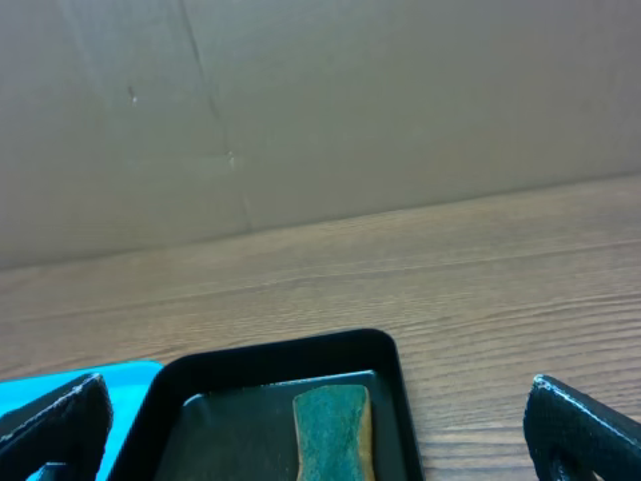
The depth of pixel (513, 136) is 57 centimeters.
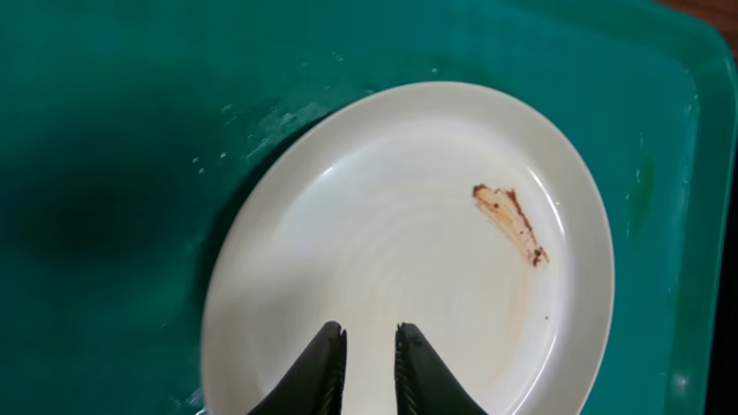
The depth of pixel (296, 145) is 14 centimeters.
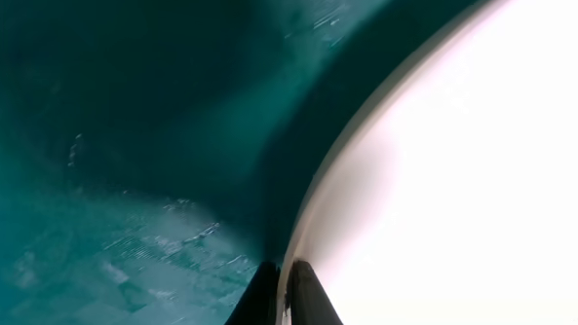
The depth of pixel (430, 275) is 11 centimeters.
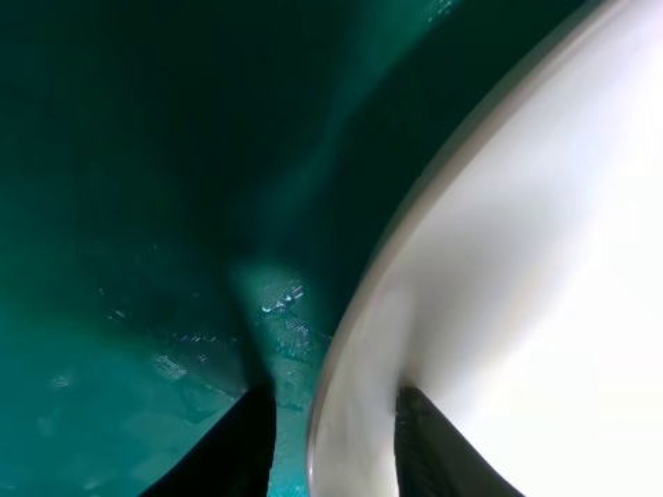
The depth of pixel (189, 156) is 7 centimeters.
